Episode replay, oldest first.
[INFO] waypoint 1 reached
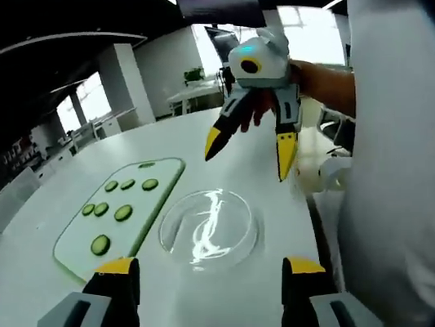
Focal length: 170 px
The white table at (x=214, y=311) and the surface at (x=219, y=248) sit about 6.7 cm from each other.
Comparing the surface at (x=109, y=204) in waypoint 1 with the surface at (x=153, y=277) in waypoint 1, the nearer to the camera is the surface at (x=153, y=277) in waypoint 1.
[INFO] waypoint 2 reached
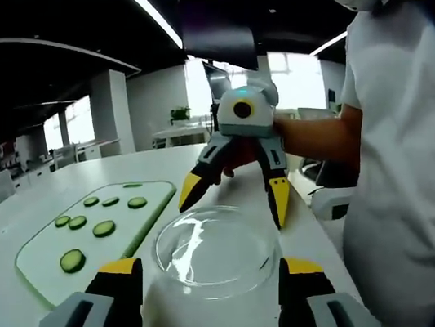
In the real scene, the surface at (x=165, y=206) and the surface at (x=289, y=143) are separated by 23.6 cm, point to point.
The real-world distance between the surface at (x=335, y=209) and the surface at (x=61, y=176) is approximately 102.1 cm.
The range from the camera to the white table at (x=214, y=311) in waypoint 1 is 10.1 cm.
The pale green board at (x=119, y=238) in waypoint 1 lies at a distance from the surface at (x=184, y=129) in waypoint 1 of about 41.3 cm.
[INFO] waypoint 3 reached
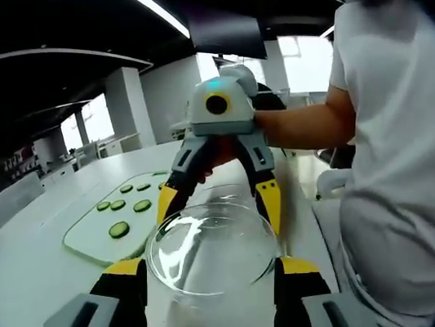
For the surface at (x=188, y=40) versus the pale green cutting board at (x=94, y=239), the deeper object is the surface at (x=188, y=40).
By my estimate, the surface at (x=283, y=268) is 8.2 cm from the camera.
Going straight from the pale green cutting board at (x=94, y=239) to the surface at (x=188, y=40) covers 485.2 cm.
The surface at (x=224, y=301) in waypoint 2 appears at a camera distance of 9.0 cm.
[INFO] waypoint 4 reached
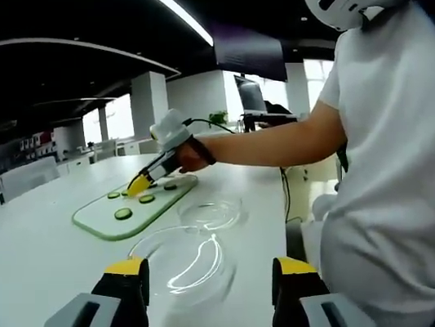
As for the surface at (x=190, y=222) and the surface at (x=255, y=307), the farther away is the surface at (x=190, y=222).
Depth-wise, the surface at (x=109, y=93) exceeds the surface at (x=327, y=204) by 427.2 cm.
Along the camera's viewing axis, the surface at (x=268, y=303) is 10.0 cm out.
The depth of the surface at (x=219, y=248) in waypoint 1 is 15.9 cm.
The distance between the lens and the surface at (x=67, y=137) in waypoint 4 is 478.7 cm.
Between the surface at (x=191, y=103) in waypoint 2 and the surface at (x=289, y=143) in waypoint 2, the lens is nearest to the surface at (x=289, y=143) in waypoint 2.
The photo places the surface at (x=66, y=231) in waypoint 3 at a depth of 21.4 cm.
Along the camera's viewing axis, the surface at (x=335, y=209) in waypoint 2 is 34.4 cm out.
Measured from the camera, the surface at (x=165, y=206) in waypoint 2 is 23.4 cm away.
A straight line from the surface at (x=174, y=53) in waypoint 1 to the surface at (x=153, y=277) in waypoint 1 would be 507.7 cm long.
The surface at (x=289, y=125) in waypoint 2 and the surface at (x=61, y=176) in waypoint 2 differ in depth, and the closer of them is the surface at (x=289, y=125) in waypoint 2.
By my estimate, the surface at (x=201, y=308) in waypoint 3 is 9.5 cm from the camera.
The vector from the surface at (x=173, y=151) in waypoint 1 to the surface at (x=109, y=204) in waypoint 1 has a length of 19.5 cm.
